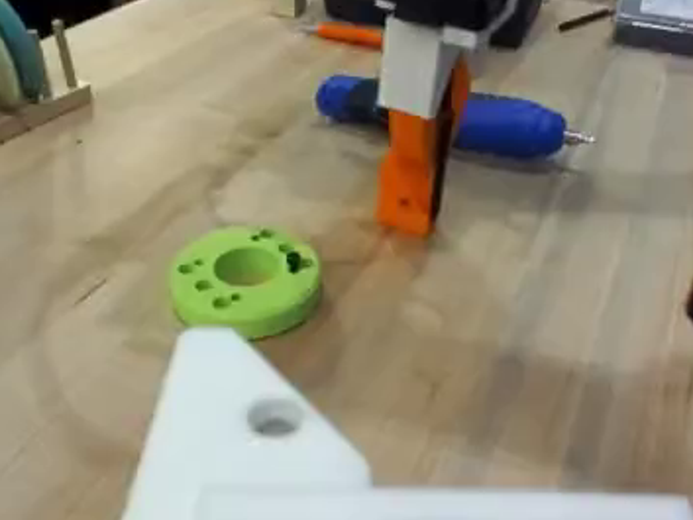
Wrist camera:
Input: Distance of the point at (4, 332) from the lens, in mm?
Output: About 404 millimetres.
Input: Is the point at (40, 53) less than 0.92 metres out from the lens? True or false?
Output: true
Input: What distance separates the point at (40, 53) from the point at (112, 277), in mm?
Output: They're about 238 millimetres apart.
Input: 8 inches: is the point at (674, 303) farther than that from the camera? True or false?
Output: true
